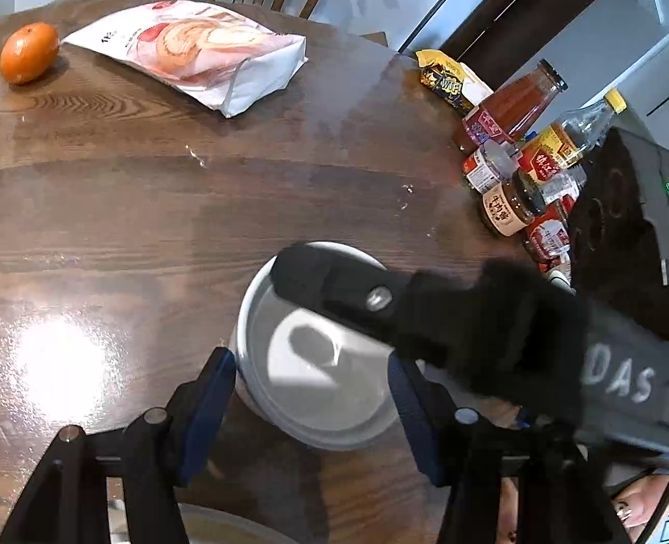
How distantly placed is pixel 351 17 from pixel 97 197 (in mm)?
1377

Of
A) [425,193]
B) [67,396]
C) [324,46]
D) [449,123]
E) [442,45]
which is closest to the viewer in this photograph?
[67,396]

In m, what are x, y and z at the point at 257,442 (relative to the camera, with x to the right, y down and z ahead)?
(-0.039, 0.089, 0.144)

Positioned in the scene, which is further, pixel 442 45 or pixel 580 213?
pixel 442 45

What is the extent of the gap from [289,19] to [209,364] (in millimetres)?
477

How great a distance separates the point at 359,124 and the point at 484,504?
1.051ft

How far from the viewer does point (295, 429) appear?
10.1cm

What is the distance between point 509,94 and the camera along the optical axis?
1.025 feet

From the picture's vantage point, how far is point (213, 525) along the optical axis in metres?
0.07

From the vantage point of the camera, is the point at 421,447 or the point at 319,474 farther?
the point at 319,474

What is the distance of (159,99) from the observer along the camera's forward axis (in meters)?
0.20

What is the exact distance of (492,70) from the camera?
7.804 ft

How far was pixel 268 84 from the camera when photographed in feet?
0.71

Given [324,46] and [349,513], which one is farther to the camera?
[324,46]

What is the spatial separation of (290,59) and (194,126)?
9.4 cm

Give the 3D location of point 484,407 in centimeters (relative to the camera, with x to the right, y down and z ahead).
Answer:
(13.0, 11.5, 23.3)

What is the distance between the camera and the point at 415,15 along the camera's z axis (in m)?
1.05

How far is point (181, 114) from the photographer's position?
0.20m

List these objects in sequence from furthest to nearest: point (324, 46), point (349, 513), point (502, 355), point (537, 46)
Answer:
point (537, 46), point (324, 46), point (349, 513), point (502, 355)

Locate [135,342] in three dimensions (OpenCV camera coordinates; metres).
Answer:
(-0.100, 0.036, 0.134)

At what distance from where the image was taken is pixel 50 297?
0.12 metres

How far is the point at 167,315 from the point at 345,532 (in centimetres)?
16.3
